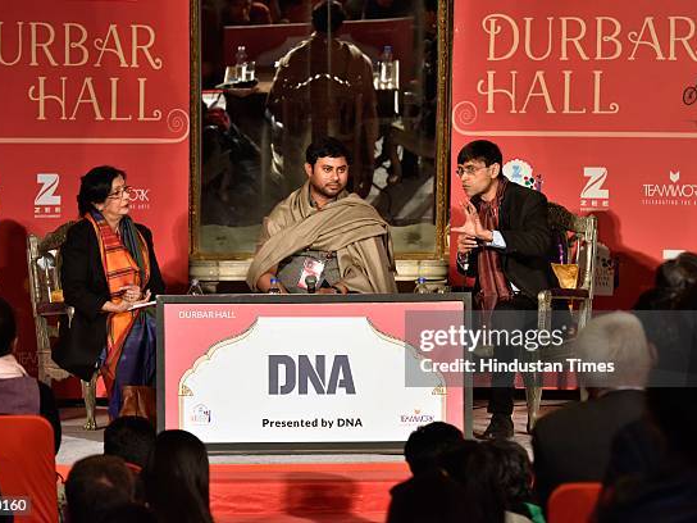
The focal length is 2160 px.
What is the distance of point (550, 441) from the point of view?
4752 millimetres

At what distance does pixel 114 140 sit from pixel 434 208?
6.51ft

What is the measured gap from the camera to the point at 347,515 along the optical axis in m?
8.33

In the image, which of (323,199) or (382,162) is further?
(382,162)

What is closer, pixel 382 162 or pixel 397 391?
pixel 397 391

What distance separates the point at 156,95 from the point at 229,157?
730mm

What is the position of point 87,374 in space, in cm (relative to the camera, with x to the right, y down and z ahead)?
(-121, 53, 1004)

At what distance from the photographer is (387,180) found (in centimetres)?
1331

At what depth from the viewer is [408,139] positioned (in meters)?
13.2

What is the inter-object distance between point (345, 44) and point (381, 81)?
0.32m

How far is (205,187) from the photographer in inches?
518

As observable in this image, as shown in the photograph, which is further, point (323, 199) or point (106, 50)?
point (106, 50)

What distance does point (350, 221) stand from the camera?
33.3 ft

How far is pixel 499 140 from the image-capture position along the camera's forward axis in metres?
12.6

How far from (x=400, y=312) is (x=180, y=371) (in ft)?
3.04

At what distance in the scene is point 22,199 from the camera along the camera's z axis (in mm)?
12610

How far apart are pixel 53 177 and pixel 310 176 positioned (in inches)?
106

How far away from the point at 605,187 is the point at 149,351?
385 cm

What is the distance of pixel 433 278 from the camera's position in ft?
42.2

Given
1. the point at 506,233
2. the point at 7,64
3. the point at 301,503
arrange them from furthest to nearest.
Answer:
the point at 7,64
the point at 506,233
the point at 301,503

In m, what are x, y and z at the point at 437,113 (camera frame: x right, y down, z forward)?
(0.54, -0.89, 12.99)

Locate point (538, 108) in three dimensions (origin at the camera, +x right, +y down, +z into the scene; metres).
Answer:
(1.12, -0.90, 12.68)

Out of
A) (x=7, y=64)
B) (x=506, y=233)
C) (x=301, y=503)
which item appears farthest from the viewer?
(x=7, y=64)
